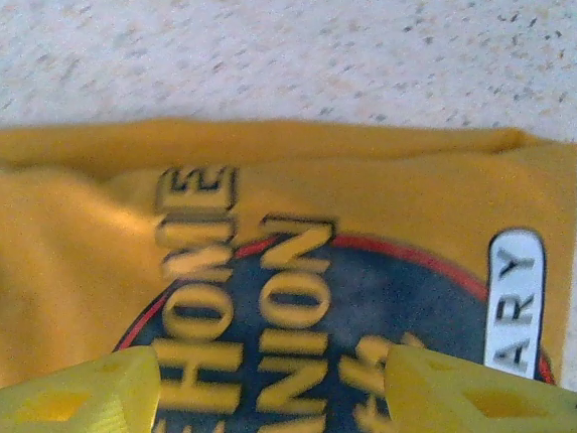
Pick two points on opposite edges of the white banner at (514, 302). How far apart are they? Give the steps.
True size ≈ 1.8 cm
Edge pixels: (488, 301), (543, 304)
Apparent size = sqrt((543 - 488)^2 + (304 - 301)^2) = 55 px
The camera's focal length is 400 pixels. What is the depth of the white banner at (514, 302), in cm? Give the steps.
Distance from the camera = focal length * true size / apparent size = 400 * 1.8 / 55 = 13.1 cm
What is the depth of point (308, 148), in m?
0.145
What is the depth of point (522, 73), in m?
0.139
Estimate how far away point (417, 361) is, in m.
0.080
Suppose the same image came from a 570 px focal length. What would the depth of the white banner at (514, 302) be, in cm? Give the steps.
Distance from the camera = focal length * true size / apparent size = 570 * 1.8 / 55 = 18.7 cm
